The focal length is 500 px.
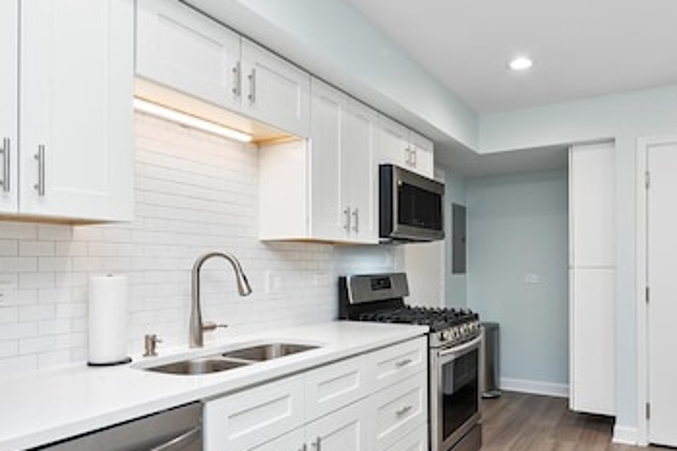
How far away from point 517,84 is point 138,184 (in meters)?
2.56

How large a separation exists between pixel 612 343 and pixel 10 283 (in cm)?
370

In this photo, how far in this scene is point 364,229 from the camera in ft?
9.65

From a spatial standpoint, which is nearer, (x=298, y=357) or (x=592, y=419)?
(x=298, y=357)

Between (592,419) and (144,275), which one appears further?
(592,419)

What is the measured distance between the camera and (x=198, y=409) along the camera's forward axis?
146 centimetres

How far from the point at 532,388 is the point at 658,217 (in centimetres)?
225

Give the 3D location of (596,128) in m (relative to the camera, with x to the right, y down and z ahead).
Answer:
(1.95, -0.72, 3.62)

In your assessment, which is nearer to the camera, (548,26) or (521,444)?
(548,26)

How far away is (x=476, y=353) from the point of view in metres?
3.30

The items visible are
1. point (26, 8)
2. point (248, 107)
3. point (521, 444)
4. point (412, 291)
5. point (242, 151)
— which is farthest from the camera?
point (412, 291)

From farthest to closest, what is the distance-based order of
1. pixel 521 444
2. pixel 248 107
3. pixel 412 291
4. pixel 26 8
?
pixel 412 291
pixel 521 444
pixel 248 107
pixel 26 8

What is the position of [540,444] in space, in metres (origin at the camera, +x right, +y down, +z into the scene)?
(1.48, 1.59, 3.36)

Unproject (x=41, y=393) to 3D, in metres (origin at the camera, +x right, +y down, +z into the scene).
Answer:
(-0.80, 0.47, 1.47)

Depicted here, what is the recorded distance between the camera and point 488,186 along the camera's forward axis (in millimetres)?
5163

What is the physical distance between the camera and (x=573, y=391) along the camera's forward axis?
3700mm

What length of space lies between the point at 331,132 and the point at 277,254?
0.71m

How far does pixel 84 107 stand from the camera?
5.44ft

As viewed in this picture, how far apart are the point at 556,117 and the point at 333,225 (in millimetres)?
2201

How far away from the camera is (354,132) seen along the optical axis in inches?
114

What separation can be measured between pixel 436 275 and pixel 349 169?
2018 mm

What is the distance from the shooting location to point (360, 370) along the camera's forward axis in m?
2.20

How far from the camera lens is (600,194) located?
3.70 meters
